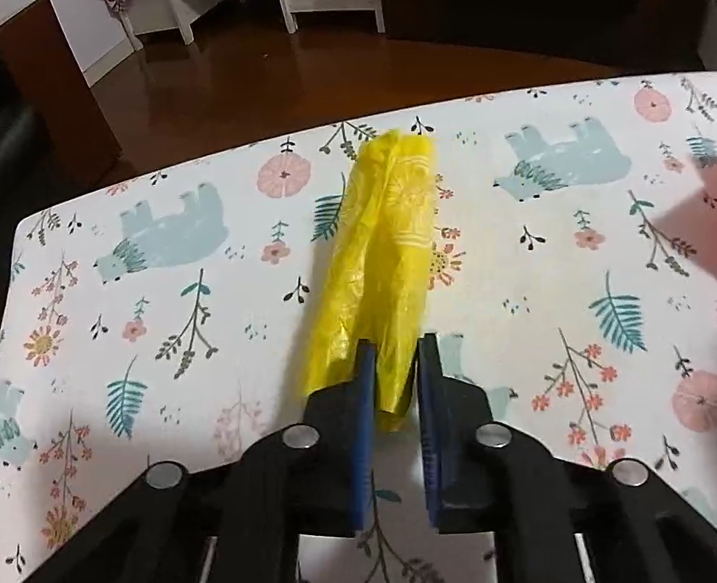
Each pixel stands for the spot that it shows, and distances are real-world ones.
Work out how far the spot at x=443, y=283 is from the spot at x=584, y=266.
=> It comes to 5.3 centimetres.
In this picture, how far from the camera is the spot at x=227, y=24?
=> The camera is 160.9 centimetres from the spot at x=227, y=24.
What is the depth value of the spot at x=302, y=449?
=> Looks like 8.0 centimetres.
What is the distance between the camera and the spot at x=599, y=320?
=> Roughly 13.5 centimetres from the viewpoint.
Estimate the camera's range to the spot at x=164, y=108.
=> The spot at x=164, y=108 sits about 128.4 centimetres away.
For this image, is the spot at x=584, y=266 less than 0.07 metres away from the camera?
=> No.
